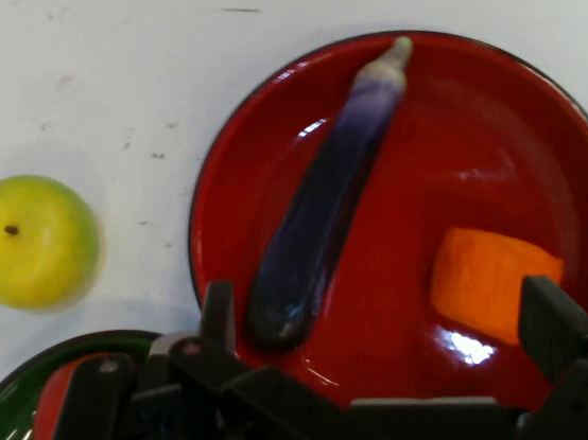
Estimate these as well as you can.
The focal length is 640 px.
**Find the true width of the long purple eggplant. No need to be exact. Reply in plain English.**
It measures about 4 centimetres.

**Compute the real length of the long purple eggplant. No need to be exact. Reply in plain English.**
19 centimetres.

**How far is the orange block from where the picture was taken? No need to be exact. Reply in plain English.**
That's 32 centimetres.

